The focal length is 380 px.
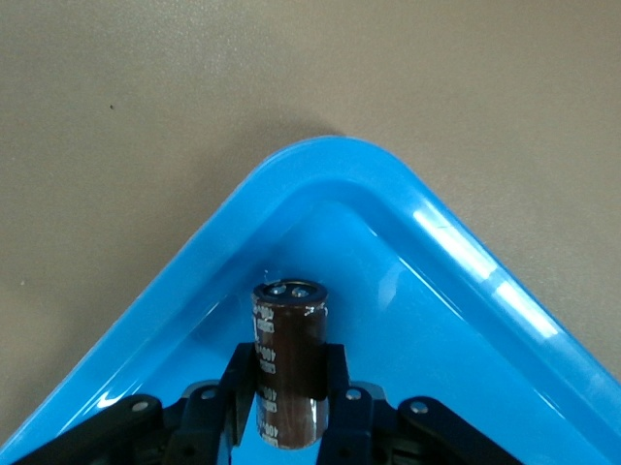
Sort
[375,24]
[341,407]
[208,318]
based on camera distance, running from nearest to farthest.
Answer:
1. [341,407]
2. [375,24]
3. [208,318]

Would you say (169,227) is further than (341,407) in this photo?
Yes

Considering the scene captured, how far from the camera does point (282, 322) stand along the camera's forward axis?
0.13 meters

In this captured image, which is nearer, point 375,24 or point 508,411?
point 375,24

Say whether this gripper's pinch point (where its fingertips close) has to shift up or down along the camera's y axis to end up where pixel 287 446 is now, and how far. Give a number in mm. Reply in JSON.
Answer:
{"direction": "down", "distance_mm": 19}

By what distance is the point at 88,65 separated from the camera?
0.15 m

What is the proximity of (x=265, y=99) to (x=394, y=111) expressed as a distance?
5.1cm

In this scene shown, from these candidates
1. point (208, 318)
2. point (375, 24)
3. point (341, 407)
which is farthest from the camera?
point (208, 318)

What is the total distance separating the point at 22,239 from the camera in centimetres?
16.2

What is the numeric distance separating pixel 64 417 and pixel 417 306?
0.15 meters

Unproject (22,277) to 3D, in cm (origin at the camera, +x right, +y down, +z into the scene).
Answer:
(-13.0, 1.8, 16.6)

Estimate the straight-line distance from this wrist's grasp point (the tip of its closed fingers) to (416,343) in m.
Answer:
0.06

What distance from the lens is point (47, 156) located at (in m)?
0.15

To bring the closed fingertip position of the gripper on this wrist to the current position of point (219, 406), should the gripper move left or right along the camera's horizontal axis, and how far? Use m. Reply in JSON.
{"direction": "left", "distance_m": 0.017}

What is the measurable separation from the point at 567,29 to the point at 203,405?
18.2 centimetres

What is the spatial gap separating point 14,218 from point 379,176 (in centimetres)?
15.6

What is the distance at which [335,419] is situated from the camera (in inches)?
3.97

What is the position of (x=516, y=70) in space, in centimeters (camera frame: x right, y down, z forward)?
(7.8, -6.4, 14.2)

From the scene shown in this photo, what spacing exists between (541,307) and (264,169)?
0.354 feet

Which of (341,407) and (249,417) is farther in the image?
(249,417)

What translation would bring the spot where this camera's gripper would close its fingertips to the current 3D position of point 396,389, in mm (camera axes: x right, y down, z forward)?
(48, 8, 7)

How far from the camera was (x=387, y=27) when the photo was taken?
14.1 cm

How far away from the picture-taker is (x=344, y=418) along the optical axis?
0.10 m

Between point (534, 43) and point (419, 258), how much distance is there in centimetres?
9.2

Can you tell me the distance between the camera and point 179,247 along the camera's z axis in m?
0.16

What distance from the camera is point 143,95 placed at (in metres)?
0.15

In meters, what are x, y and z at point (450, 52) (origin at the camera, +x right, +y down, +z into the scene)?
(0.052, -0.070, 0.142)
